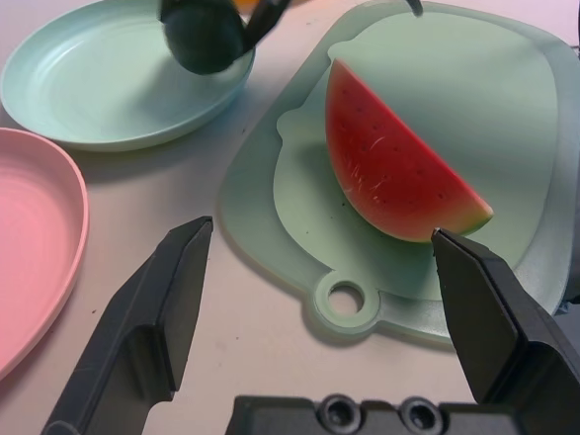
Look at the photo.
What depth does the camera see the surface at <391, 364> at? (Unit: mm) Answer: It's about 194 mm away.
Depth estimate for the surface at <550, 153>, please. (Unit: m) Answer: Around 0.267 m.
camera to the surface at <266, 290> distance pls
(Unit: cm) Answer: 22.1 cm, roughly.
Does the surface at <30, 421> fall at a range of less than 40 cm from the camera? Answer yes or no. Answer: Yes.
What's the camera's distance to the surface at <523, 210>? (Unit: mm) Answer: 241 mm from the camera.
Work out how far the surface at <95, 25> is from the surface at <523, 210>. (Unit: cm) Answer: ~38.3 cm
